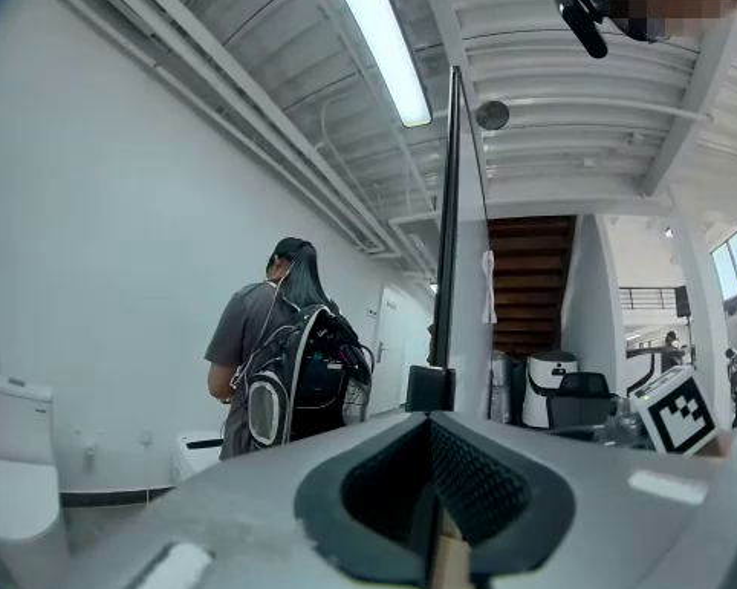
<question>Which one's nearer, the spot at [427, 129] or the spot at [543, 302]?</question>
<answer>The spot at [427, 129]</answer>
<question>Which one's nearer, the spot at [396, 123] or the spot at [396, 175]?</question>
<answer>The spot at [396, 123]</answer>
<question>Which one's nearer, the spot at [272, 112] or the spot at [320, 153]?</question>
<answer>The spot at [272, 112]</answer>
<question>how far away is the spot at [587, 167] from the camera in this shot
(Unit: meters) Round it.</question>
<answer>1.3 m</answer>
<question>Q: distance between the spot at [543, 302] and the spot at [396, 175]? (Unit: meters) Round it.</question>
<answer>2.5 m</answer>
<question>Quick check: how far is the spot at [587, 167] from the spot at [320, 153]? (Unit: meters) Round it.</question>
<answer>2.5 m</answer>
